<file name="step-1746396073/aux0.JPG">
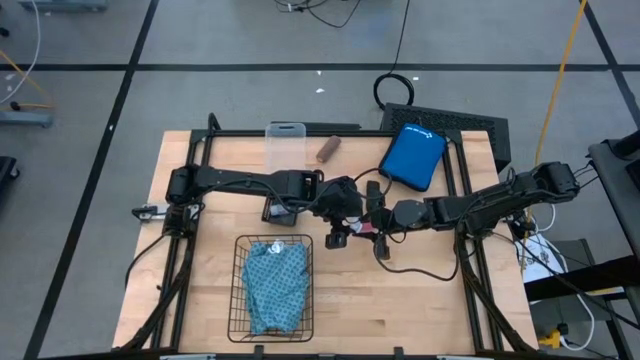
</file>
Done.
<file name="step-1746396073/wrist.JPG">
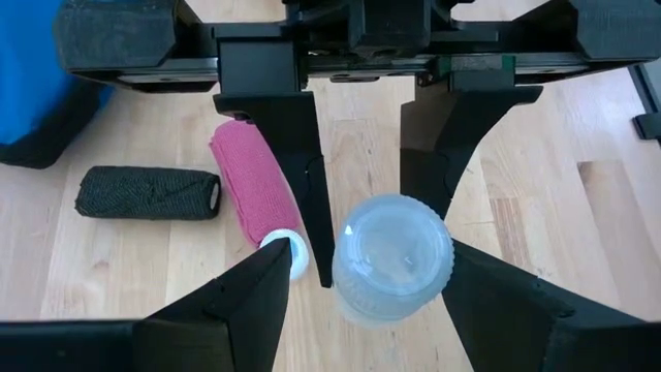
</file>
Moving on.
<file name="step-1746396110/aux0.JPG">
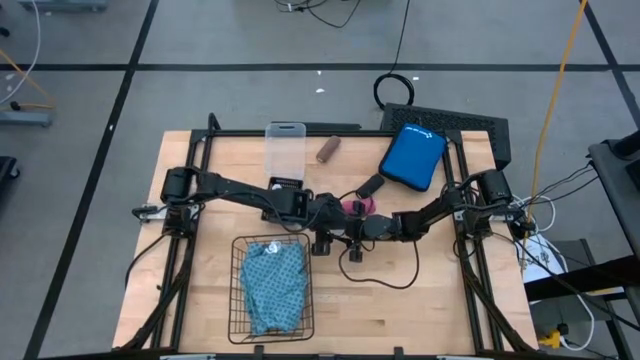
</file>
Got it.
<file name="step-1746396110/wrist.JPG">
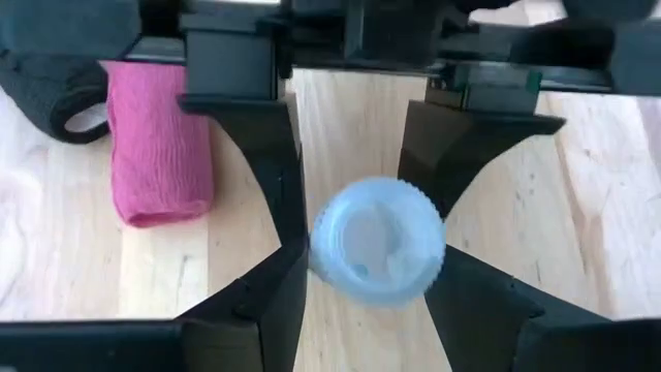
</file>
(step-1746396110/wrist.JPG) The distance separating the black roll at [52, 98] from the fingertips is 6.4 inches.
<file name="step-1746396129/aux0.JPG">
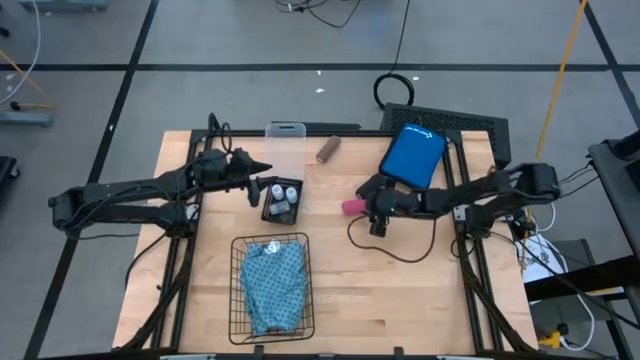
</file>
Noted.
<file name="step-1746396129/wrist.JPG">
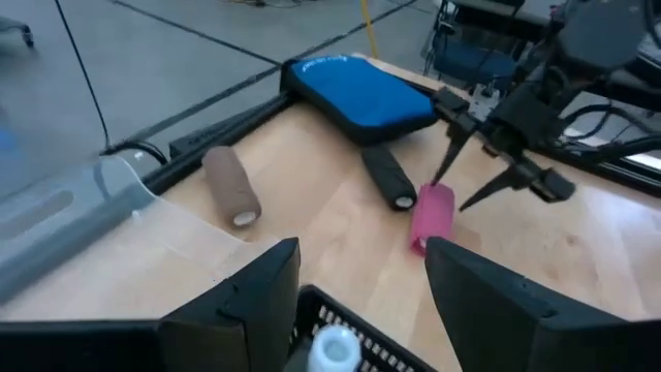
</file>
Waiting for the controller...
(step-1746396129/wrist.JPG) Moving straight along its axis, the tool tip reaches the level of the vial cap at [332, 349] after 2.8 inches.
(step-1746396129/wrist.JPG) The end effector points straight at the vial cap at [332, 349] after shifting 0.4 inches left and 4.5 inches down.
